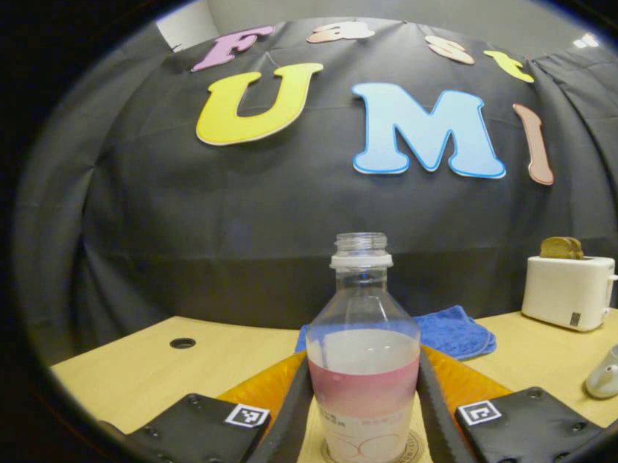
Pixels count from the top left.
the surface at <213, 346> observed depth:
40.8 cm
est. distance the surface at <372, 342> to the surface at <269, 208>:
44.6 cm
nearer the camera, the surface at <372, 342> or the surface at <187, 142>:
The surface at <372, 342>
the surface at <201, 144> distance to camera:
55.6 cm
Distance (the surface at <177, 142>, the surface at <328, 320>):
70.8 cm
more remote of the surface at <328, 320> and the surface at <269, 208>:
The surface at <269, 208>
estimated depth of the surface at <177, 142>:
57.0 cm
